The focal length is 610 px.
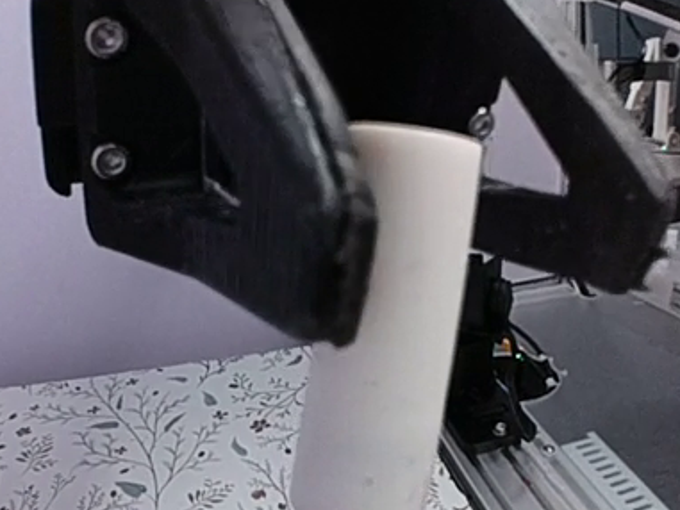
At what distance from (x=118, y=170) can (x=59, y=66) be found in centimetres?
3.0

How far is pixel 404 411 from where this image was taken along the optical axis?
60 mm

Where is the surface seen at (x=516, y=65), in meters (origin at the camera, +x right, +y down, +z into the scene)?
(0.025, -0.028, 0.083)

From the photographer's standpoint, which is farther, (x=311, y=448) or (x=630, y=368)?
(x=630, y=368)

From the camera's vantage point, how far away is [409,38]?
4.52 inches

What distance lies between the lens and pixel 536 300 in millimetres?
761

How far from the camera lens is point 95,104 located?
97 mm

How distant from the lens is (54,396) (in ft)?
2.00

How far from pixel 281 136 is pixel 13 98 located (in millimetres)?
670

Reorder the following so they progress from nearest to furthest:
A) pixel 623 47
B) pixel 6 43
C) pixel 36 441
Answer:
pixel 36 441
pixel 6 43
pixel 623 47

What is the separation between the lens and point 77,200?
0.65 m

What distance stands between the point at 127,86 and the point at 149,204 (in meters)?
0.02

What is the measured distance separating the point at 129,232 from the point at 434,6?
0.07 meters

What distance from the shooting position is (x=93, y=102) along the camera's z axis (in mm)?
97

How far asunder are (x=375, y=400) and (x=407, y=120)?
7.4 cm

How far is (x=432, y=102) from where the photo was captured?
0.11 meters

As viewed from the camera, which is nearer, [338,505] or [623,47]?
[338,505]

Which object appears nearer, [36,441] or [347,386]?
[347,386]

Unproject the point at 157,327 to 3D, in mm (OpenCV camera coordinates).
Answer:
(-221, 86, 712)

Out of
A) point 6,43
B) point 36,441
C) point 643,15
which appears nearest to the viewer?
point 36,441

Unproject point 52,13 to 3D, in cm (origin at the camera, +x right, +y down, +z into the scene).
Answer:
(-5.6, -4.8, 10.5)

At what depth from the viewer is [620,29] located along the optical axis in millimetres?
698

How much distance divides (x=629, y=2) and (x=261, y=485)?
0.67 m
